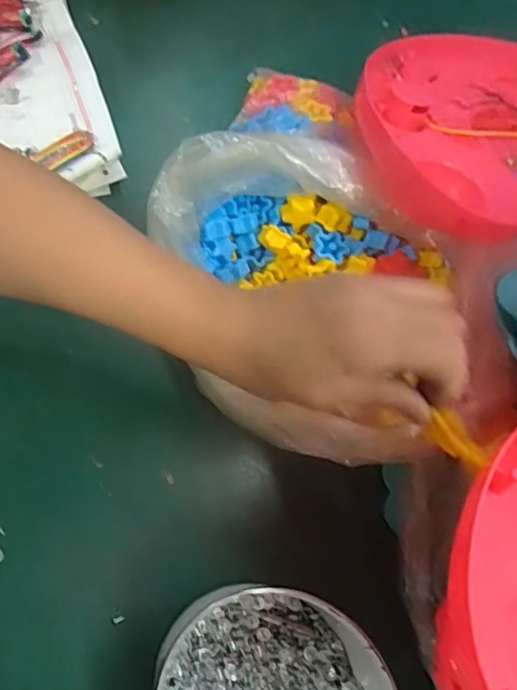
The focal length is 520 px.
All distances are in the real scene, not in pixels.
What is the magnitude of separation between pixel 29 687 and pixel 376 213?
1.320ft

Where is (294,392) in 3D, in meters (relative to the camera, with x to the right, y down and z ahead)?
(0.013, 0.027, 0.293)

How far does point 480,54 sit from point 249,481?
41.5cm

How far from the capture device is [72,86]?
419 millimetres

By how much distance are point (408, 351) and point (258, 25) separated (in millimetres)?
389

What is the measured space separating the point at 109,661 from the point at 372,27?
0.62m

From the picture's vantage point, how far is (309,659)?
0.36 meters

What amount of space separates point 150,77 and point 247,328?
1.060 ft

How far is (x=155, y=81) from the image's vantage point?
1.592 feet

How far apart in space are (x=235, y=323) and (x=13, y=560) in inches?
8.86

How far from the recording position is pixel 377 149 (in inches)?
16.02

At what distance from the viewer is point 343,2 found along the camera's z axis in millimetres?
573

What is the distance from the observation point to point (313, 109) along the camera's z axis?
1.467 ft

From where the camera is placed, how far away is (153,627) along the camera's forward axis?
34.2cm

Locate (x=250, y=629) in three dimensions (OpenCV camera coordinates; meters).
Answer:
(-0.010, 0.194, 0.354)

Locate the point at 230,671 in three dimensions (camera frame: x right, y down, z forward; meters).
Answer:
(-0.023, 0.219, 0.344)

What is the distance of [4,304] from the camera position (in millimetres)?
368

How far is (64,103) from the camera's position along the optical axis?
16.38 inches
